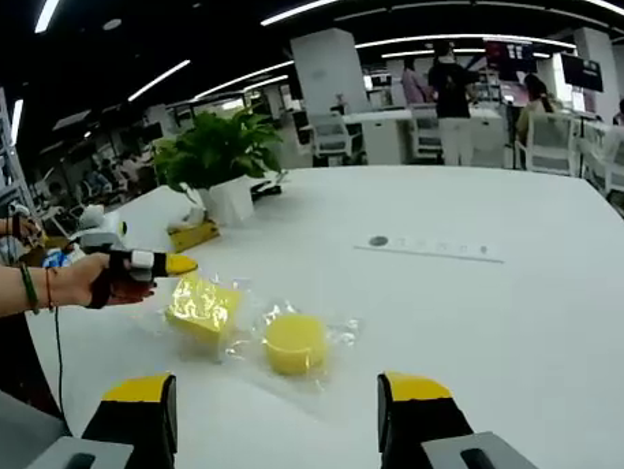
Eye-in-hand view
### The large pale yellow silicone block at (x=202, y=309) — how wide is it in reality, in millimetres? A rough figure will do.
97 millimetres

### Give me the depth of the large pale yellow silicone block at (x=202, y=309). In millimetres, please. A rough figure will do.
397 millimetres

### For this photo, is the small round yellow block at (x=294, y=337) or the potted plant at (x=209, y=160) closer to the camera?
The small round yellow block

